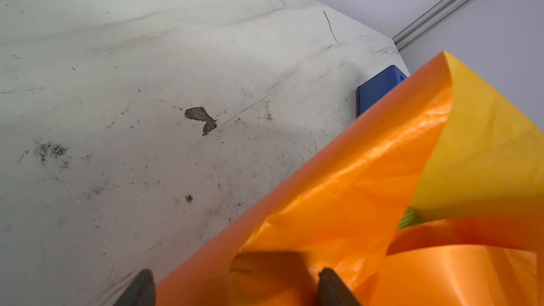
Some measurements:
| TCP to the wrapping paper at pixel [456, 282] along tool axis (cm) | 0.9 |
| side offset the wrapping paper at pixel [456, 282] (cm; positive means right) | 8.3 |
